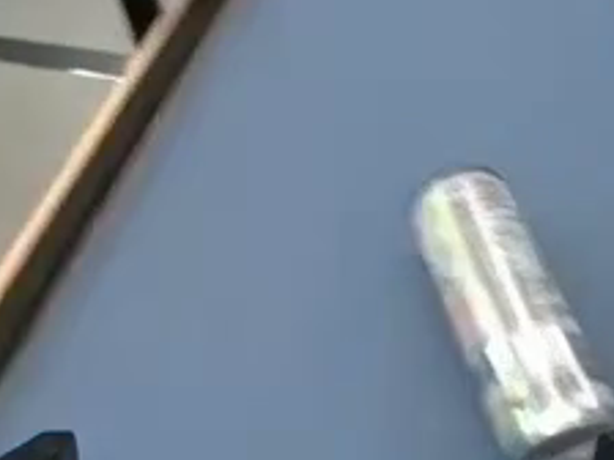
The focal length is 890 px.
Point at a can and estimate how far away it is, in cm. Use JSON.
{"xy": [541, 390], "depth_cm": 40.8}
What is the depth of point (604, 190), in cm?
52.2
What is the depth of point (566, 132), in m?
0.55
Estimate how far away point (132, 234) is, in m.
0.57
